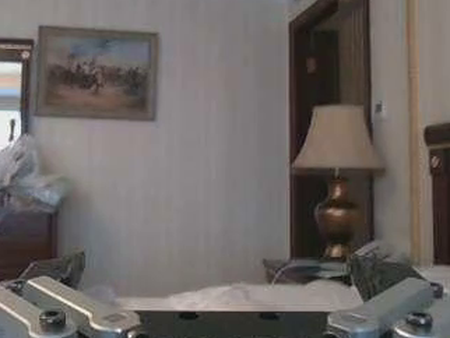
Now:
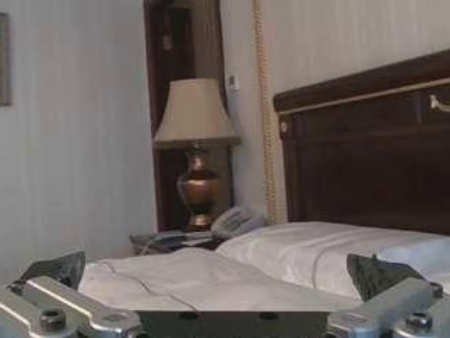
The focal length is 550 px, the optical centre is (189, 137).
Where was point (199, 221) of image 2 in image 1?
[335, 252]
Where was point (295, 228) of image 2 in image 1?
[439, 271]
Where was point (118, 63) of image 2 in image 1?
[260, 84]
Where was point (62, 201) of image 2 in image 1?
[197, 217]
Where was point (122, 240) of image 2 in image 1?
[254, 264]
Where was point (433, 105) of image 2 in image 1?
out of view
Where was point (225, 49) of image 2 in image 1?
[373, 76]
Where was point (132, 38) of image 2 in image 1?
[275, 60]
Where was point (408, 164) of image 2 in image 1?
out of view
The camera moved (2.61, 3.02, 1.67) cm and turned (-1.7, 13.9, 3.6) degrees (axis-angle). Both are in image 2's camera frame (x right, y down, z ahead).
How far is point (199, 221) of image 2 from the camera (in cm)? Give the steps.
In image 1: (335, 252)
Lens distortion: small
Without the rotation = (335, 252) rotated by (1.7, -13.9, -3.6) degrees = (204, 226)
Shift in x = 204 − 199 = 5 px, too small to triangulate
Estimated depth ≈ 260.0 cm
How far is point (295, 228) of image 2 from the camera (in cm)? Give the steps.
In image 1: (439, 271)
Lens distortion: small
Without the rotation = (439, 271) rotated by (1.7, -13.9, -3.6) degrees = (297, 234)
Shift in y = 234 − 228 = 6 px, too small to triangulate
Estimated depth ≈ 189.2 cm
